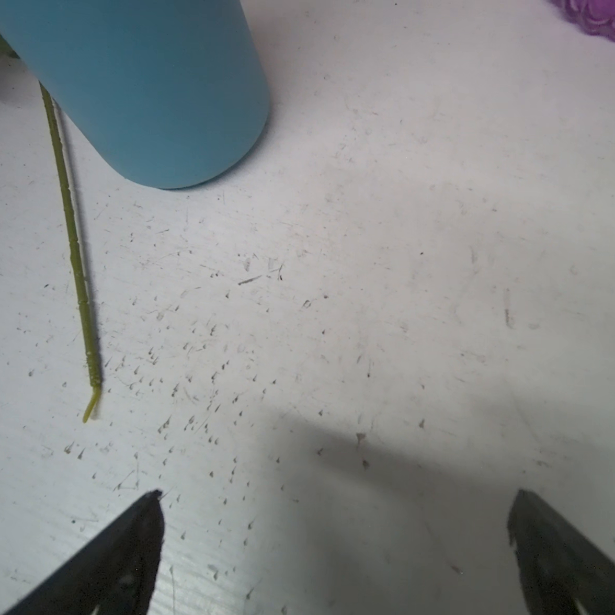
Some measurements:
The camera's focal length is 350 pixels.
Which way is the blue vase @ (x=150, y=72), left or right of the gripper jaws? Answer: left
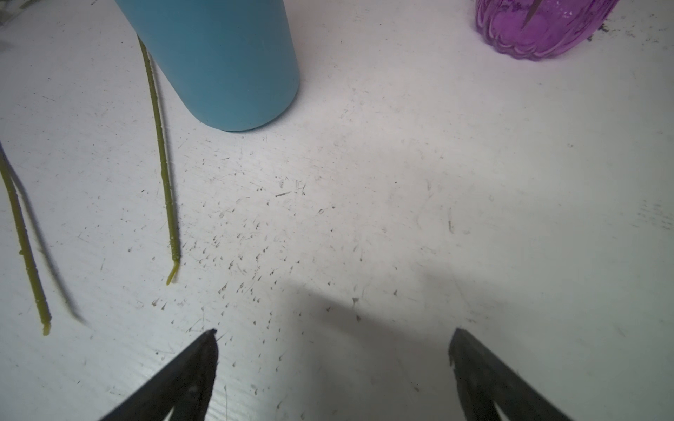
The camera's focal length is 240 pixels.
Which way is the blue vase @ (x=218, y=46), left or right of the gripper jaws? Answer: left
